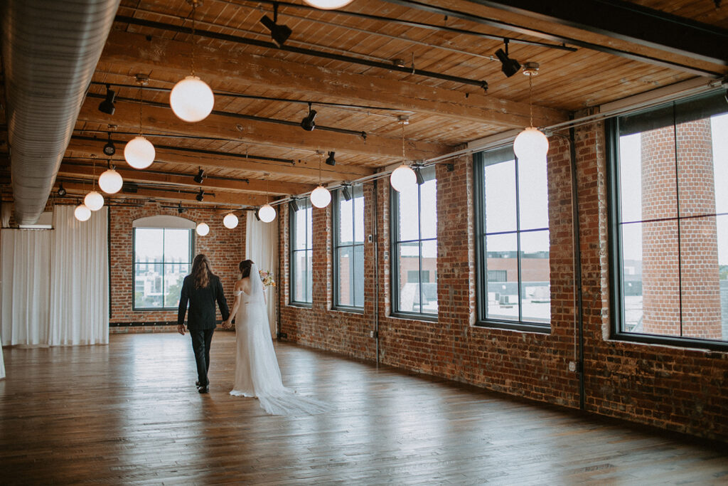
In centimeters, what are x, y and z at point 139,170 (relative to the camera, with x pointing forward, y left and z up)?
(1064, 406, 131)

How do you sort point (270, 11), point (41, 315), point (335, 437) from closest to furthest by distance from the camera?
point (270, 11) → point (335, 437) → point (41, 315)

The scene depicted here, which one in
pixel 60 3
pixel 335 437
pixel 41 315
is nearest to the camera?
pixel 60 3

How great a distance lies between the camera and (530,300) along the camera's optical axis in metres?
7.38

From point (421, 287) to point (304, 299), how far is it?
4538 mm

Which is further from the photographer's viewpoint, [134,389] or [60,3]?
[134,389]

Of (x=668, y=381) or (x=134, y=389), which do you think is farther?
(x=134, y=389)

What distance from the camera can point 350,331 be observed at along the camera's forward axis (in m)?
10.9

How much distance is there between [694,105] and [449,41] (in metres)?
2.66

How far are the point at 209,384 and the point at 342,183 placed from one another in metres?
4.41

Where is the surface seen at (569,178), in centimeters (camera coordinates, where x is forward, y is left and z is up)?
(674, -235, 73)

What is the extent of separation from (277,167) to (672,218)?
20.2ft

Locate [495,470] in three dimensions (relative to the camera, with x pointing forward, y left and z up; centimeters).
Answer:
(440, -99, -170)

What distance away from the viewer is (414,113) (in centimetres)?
696

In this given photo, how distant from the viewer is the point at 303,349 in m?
11.8

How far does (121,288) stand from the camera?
15336 millimetres

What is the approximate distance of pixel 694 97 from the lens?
5648 mm

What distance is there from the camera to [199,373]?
7.52 metres

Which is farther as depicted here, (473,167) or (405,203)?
(405,203)

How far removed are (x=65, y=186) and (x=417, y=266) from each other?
732cm

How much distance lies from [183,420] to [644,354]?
185 inches

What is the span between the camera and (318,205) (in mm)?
8648

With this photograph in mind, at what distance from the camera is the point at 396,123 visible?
7543 mm
